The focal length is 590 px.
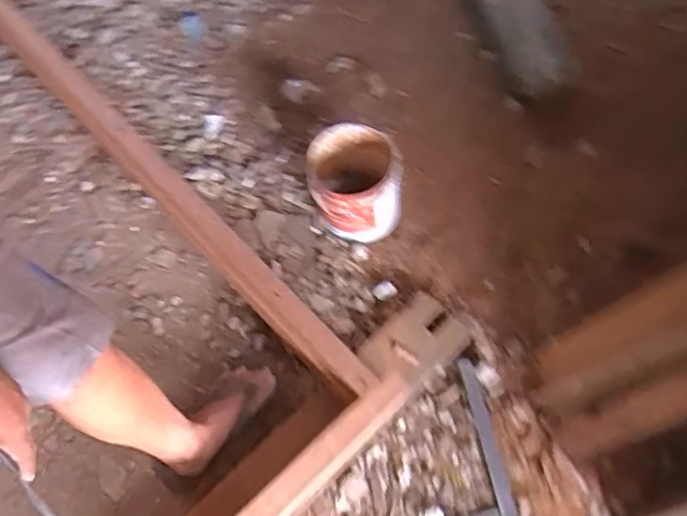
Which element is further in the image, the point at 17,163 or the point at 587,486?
the point at 17,163

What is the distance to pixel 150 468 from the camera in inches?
42.42

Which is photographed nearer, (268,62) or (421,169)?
(421,169)

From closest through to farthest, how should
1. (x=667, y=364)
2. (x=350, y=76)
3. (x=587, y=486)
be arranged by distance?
1. (x=667, y=364)
2. (x=587, y=486)
3. (x=350, y=76)

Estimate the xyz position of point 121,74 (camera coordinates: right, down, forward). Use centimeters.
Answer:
(-57.5, -47.6, 149.9)

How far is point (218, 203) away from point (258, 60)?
448 mm

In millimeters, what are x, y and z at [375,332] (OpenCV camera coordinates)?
(62, 146, 1183)

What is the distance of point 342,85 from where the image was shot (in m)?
1.51

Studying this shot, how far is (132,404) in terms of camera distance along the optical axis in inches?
32.30

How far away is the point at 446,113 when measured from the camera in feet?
4.58

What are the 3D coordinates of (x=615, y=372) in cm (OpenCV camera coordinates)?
(44.9, 18.8, 100.3)

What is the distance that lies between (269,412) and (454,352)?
379 millimetres

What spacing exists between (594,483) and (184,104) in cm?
120.9

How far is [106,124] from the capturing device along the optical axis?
127.0 centimetres

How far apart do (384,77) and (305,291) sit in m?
0.57

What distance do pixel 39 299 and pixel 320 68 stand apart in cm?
109.8

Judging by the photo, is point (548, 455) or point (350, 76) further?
point (350, 76)

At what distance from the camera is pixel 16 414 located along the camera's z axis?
1.839ft

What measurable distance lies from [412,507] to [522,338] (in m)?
0.40

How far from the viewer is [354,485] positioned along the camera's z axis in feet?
3.54

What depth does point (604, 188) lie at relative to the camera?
1.31m

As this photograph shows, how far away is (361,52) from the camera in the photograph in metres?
1.52

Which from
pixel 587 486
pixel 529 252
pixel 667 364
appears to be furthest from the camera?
pixel 529 252
